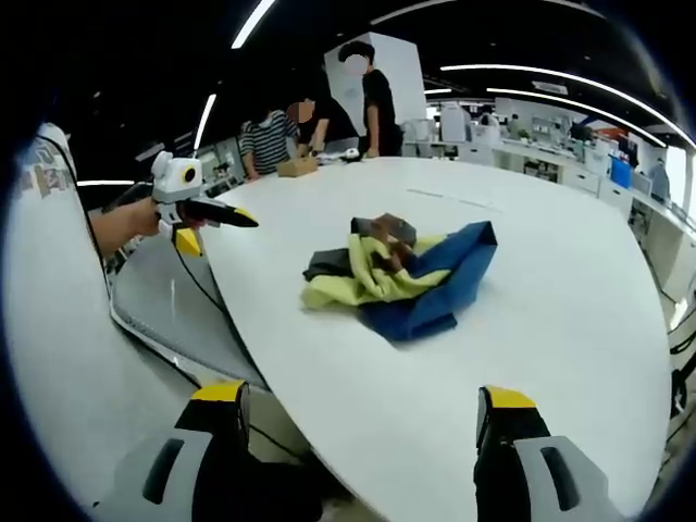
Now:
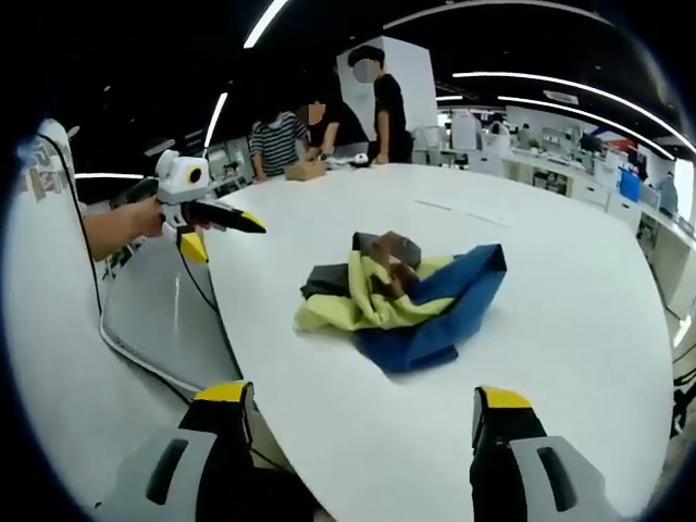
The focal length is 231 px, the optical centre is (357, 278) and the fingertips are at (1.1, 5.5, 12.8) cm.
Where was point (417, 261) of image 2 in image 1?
[413, 239]
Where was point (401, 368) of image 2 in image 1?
[403, 336]
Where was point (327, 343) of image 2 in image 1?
[332, 318]
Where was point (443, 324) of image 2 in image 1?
[440, 294]
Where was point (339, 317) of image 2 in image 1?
[343, 293]
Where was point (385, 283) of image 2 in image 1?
[385, 258]
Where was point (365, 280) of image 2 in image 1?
[366, 257]
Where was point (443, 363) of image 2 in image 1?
[442, 331]
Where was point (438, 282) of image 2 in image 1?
[434, 257]
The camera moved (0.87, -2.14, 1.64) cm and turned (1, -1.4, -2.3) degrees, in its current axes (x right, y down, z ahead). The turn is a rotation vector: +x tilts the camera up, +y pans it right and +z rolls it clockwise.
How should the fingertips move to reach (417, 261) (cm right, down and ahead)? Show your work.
Same point in image 1: (413, 239)
Lens distortion: small
With the camera's turn undone = (413, 239) rotated by (-1, 1.4, 2.3) degrees = (420, 245)
Shift in y = 245 - 261 = -16 px
Pixels from centre = 245 - 278 = -33 px
Depth = (focal length · move down - pixels from centre · move ahead) / shift = (231 · (-2.14) - (-33) · 1.64) / (-16) = (-494.34 - (-54.12)) / (-16) = -440.22 / (-16) = 27.5 cm
Right of the camera ≈ 7.3 cm
Down from the camera ≈ -2.1 cm
Offset = (right, down, depth) - fingertips = (7.3, -2.1, 27.5) - (1.1, 5.5, 12.8) = (6.2, -7.6, 14.7) cm
Between the fingers? no
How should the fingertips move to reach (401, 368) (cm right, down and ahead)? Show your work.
Same point in image 1: (403, 336)
Lens distortion: too large to triangulate
Depth by eye ≈ 20.5 cm
Right of the camera ≈ 4.2 cm
Down from the camera ≈ 8.5 cm
Offset = (right, down, depth) - fingertips = (4.2, 8.5, 20.5) - (1.1, 5.5, 12.8) = (3.1, 3.0, 7.7) cm
Between the fingers? no
